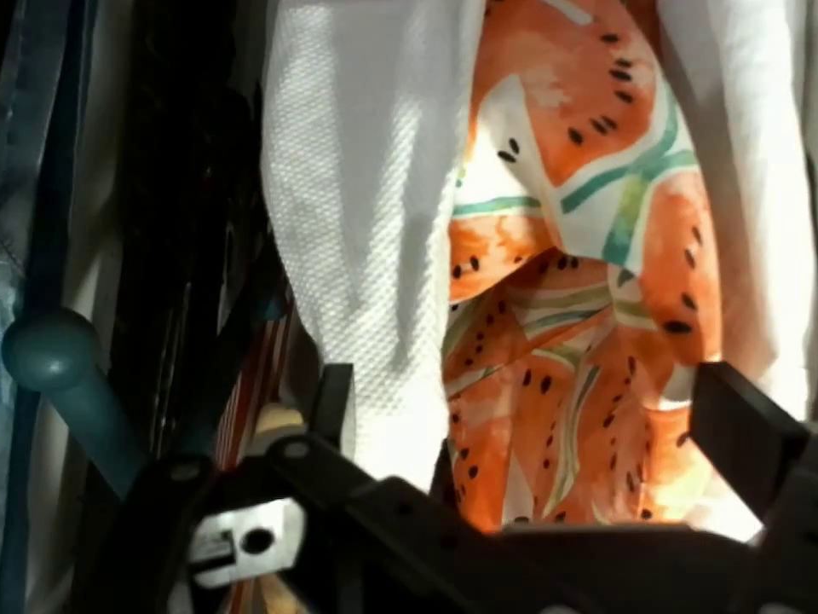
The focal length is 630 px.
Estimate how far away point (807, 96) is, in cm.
17.9
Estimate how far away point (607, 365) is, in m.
0.247
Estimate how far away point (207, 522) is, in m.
0.102
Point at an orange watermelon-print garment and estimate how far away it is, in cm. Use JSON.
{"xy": [583, 333], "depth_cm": 27.3}
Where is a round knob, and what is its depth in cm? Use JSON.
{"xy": [48, 342], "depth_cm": 19.7}
